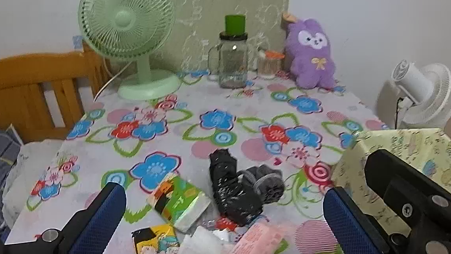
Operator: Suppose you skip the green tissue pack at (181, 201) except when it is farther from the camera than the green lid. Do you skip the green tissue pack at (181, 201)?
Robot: yes
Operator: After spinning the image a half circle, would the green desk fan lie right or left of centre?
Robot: right
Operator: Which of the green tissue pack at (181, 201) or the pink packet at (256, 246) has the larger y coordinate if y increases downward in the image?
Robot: the pink packet
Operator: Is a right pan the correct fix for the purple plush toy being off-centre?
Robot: yes
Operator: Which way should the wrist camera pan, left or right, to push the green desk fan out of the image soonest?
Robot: right
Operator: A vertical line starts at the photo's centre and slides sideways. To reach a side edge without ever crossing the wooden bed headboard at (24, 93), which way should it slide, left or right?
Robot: right
